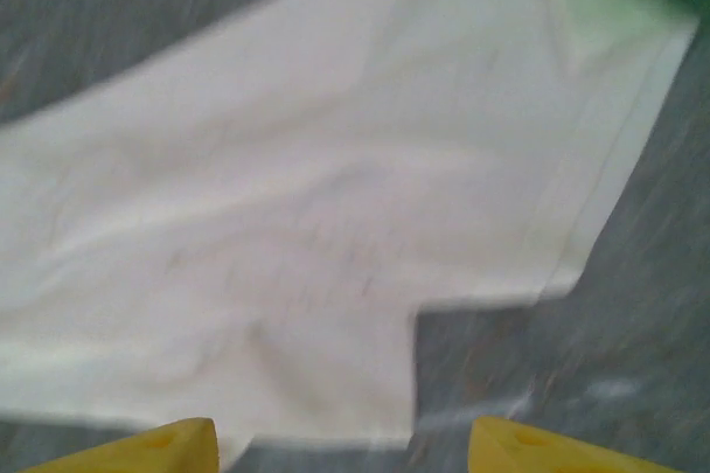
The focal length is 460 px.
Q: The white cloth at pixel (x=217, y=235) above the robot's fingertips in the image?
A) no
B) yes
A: B)
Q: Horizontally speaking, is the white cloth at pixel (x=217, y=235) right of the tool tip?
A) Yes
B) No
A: B)
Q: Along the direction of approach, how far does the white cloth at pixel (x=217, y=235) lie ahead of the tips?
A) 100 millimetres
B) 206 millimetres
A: B)
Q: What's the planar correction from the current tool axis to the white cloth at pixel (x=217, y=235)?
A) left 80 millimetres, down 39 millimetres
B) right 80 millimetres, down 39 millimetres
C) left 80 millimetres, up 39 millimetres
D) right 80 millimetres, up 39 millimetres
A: A)
